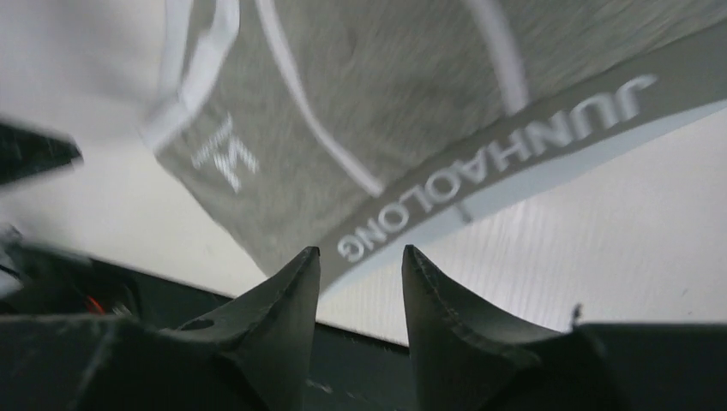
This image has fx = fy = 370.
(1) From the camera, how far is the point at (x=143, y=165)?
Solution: roughly 307 millimeters
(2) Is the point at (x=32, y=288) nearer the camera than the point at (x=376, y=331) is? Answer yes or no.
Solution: no
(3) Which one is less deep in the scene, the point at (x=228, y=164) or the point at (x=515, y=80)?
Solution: the point at (x=515, y=80)
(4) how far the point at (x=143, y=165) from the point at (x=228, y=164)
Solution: roughly 88 millimeters
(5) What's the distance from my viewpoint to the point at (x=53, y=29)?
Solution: roughly 283 millimeters
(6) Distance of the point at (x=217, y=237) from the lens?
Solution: roughly 309 millimeters
